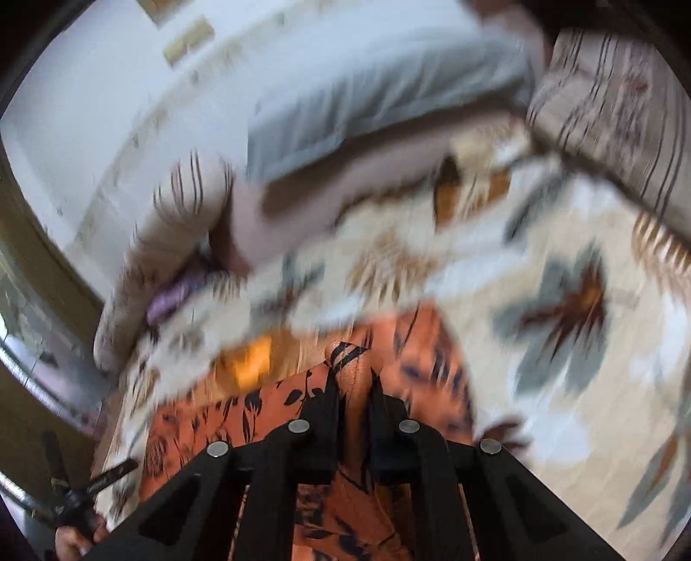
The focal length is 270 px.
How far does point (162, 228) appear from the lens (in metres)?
0.371

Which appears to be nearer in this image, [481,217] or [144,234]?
[481,217]

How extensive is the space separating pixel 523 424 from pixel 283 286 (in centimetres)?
38.8

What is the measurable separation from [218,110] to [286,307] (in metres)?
0.644

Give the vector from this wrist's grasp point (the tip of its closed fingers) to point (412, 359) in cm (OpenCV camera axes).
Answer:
(4.8, 0.7, 7.2)

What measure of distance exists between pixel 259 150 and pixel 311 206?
145 mm

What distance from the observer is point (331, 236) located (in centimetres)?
45.2

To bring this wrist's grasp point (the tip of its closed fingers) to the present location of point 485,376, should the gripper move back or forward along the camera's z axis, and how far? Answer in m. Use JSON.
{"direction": "forward", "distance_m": 0.056}

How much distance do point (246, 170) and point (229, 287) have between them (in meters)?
0.252

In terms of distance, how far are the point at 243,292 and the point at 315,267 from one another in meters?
0.175

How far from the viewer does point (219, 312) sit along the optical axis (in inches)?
19.19

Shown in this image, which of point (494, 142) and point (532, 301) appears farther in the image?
point (494, 142)

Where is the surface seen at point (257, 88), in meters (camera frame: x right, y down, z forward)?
(-0.253, -0.588, 0.515)

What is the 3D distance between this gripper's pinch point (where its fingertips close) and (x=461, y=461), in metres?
0.073

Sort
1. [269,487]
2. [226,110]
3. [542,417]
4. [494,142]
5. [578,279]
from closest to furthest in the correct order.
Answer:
[269,487]
[542,417]
[578,279]
[494,142]
[226,110]

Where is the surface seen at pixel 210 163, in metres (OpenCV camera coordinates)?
(-0.306, -0.306, 0.463)

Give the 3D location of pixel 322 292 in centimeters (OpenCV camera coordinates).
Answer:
(-3.8, -1.5, 36.3)

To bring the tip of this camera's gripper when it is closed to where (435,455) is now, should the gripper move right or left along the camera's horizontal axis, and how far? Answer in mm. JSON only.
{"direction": "right", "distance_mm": 23}

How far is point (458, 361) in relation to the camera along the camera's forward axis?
0.633 feet

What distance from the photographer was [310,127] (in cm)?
34.5

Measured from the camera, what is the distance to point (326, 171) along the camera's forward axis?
1.417 ft

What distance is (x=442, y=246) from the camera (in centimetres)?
30.9

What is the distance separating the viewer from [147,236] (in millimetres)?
367

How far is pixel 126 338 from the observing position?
1.782 feet

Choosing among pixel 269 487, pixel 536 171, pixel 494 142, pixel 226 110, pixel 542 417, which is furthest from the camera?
pixel 226 110

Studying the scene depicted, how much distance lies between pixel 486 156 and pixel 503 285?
0.269 m

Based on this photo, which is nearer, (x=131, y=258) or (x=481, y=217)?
(x=481, y=217)
